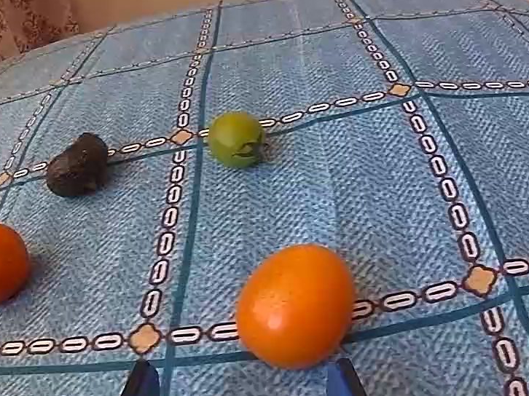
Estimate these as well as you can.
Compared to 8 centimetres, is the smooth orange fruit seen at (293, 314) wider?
No.
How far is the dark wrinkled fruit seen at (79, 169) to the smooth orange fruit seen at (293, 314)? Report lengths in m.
0.143 metres.
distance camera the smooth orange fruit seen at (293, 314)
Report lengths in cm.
13.0 centimetres.
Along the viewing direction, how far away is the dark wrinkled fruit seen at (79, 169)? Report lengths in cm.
21.5 centimetres.
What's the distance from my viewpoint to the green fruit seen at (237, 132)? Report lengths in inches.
8.1 inches.
